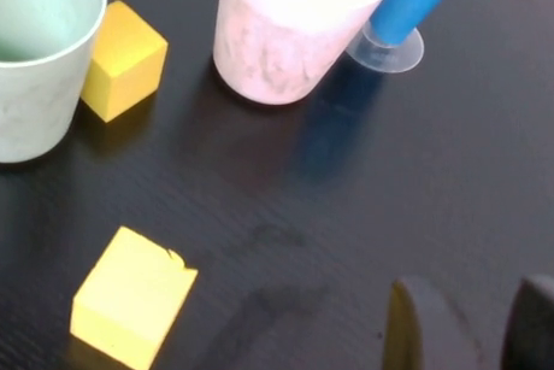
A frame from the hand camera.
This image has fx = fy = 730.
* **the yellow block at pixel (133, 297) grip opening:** 37 mm
